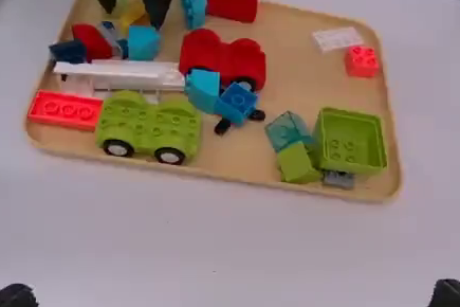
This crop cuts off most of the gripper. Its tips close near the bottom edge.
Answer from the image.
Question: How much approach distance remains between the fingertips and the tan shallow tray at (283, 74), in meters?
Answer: 0.411 meters

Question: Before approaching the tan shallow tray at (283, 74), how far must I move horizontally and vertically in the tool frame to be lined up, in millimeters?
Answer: 59 millimeters to the right / 58 millimeters down

